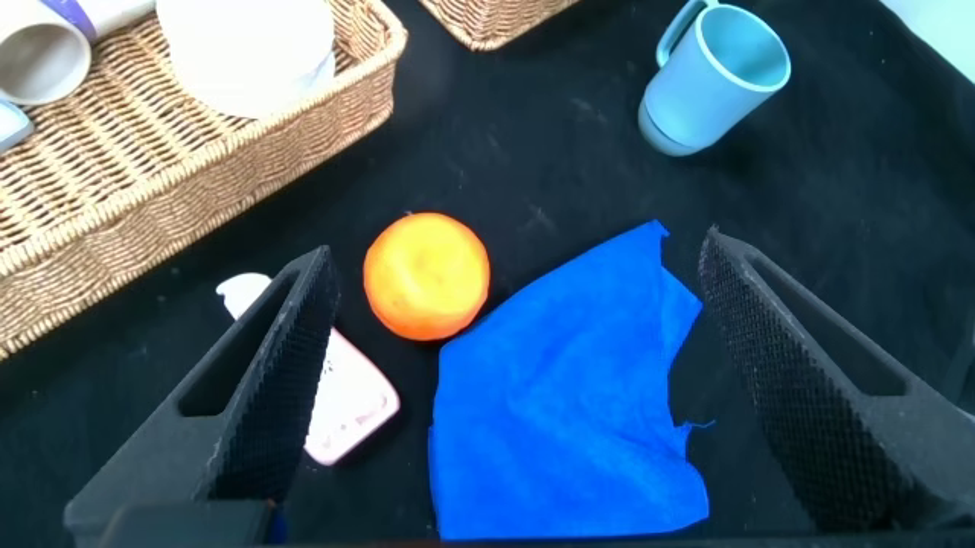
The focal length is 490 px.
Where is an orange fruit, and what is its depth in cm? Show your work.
Location: (424, 268)
Edge pixels: (426, 213), (426, 340)
Span in the image = 340 - 213 = 127 px
Physical span ≈ 7.2 cm
Distance from the camera = focal length · physical span / span in the image = 490 · 7.2 / 127 = 27.8 cm
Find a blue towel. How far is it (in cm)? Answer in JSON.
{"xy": [559, 465], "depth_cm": 26.8}
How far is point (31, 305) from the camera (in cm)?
23.4
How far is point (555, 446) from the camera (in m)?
0.271
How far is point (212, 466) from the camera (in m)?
0.063
